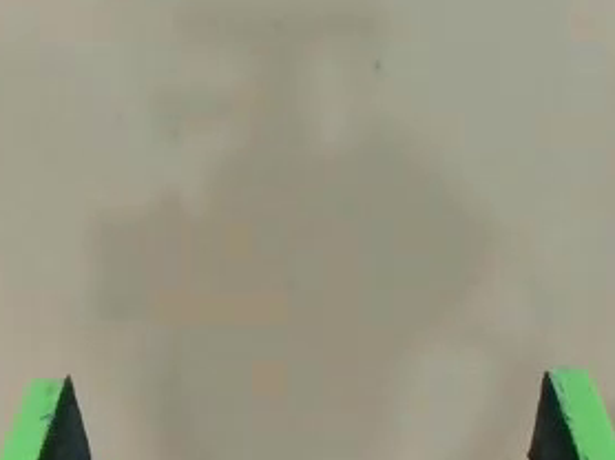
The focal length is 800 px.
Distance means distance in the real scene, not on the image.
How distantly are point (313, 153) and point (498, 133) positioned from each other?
8.0 centimetres

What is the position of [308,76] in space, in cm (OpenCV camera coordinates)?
(0.0, -6.3, 32.8)

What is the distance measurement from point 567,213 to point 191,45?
0.580 ft

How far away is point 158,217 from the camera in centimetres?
33.2

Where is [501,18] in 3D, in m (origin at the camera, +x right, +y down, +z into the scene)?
(0.083, -0.089, 0.328)

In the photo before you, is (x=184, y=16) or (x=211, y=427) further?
(x=211, y=427)

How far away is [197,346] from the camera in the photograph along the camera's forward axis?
1.115 feet

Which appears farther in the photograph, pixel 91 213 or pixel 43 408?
pixel 91 213

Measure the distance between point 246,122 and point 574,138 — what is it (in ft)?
0.46

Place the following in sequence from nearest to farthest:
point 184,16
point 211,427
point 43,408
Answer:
point 43,408
point 184,16
point 211,427

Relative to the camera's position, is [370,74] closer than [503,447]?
Yes

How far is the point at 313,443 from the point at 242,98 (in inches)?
6.00

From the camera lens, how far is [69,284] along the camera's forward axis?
0.33 meters

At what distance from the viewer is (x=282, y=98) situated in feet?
1.08

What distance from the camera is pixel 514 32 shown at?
0.33m

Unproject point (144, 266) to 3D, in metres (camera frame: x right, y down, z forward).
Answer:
(-0.068, 0.016, 0.335)

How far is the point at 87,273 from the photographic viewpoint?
0.33 meters

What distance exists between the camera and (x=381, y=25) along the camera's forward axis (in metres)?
0.33

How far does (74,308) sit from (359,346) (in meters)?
0.12

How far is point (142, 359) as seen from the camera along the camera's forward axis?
340 mm

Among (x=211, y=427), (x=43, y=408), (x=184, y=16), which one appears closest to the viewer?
(x=43, y=408)

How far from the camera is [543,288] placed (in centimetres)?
34.4

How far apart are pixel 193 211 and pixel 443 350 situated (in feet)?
0.40
